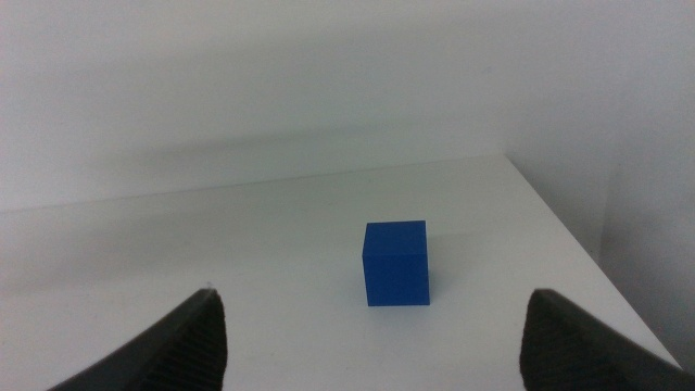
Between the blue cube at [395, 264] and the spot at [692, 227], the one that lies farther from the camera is the spot at [692, 227].
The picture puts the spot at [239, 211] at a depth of 582 mm.
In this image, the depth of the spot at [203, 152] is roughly 626 mm.
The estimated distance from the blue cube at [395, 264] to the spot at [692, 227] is 349 mm.
